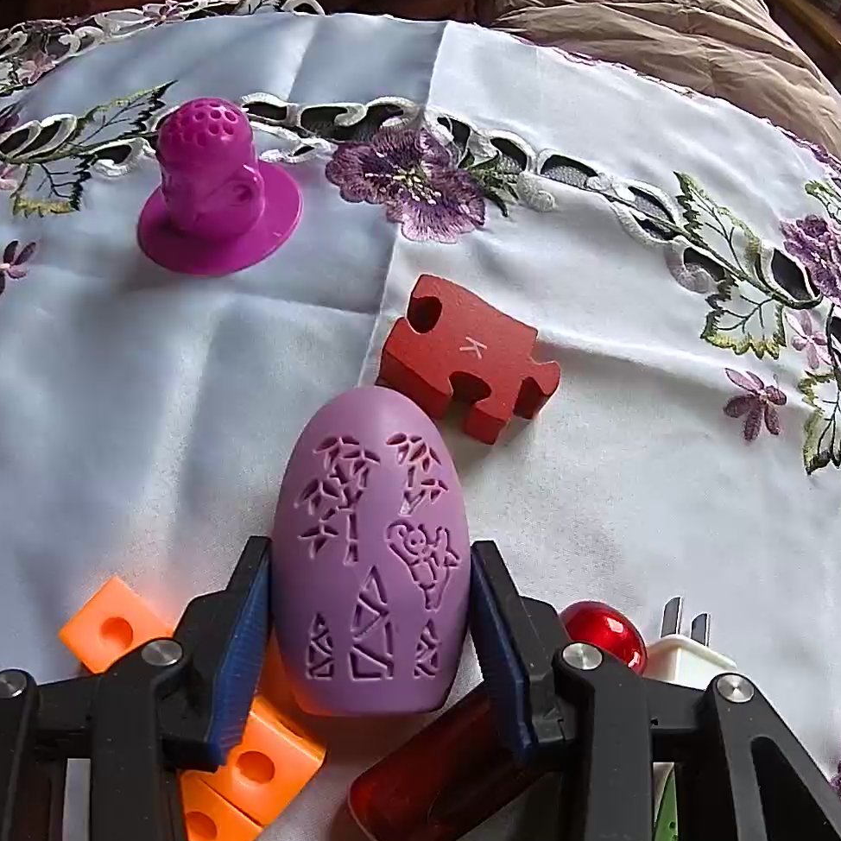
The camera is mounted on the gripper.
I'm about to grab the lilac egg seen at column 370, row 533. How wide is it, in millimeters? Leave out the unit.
39

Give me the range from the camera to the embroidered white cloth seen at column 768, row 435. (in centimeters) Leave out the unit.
14.3

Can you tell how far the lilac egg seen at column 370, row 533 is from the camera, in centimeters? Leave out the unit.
9.8

